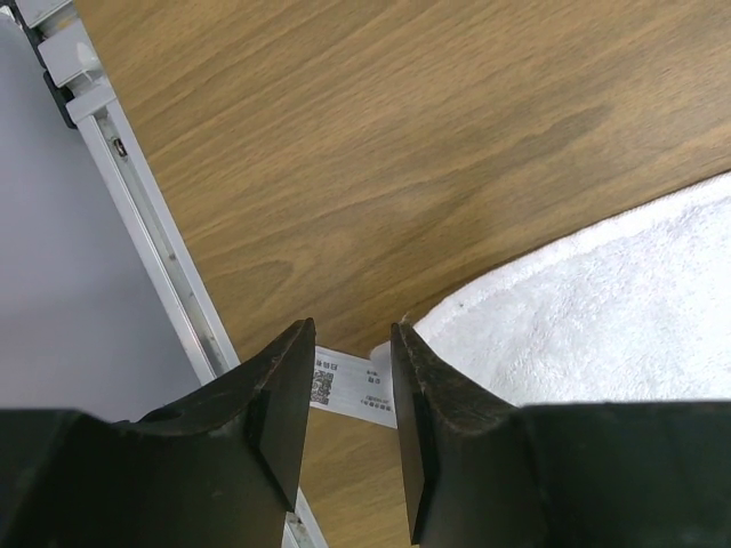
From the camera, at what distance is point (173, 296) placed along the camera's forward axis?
221 mm

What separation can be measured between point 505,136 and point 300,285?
0.330 feet

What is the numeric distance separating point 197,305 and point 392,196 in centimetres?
11.3

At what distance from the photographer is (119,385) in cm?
19.8

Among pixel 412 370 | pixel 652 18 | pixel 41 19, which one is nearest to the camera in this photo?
pixel 412 370

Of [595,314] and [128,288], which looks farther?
[128,288]

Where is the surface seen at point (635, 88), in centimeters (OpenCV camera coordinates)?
(9.5, -6.8, 15.7)

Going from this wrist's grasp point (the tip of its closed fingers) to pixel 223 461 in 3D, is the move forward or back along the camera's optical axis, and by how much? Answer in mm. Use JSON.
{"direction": "back", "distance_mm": 91}

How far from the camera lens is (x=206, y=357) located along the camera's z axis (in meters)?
0.225

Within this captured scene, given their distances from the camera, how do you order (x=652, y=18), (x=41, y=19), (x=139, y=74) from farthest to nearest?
1. (x=41, y=19)
2. (x=139, y=74)
3. (x=652, y=18)

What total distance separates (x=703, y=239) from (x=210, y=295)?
0.642ft

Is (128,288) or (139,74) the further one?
(128,288)

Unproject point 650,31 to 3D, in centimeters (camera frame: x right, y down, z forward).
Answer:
(9.7, -8.6, 15.3)

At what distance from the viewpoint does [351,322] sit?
0.189 meters

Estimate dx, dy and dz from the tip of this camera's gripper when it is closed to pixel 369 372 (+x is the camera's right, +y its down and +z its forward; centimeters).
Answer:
(0.6, 2.3, 4.3)

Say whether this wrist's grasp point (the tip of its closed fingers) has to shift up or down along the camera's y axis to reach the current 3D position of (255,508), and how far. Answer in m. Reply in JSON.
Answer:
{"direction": "down", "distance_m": 0.022}

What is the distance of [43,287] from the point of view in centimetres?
18.1

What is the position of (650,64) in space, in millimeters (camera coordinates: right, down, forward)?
(99, -76, 155)

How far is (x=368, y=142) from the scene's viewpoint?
0.175m

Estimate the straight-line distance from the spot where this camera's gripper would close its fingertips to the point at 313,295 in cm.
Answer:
4.5

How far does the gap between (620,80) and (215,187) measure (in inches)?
6.34

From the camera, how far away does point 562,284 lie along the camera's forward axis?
170 mm

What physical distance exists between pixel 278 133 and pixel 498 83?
0.087 meters

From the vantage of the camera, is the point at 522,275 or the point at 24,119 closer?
the point at 522,275

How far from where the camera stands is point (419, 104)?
170 mm

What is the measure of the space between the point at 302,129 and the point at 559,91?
98 mm

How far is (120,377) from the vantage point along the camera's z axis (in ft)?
0.655
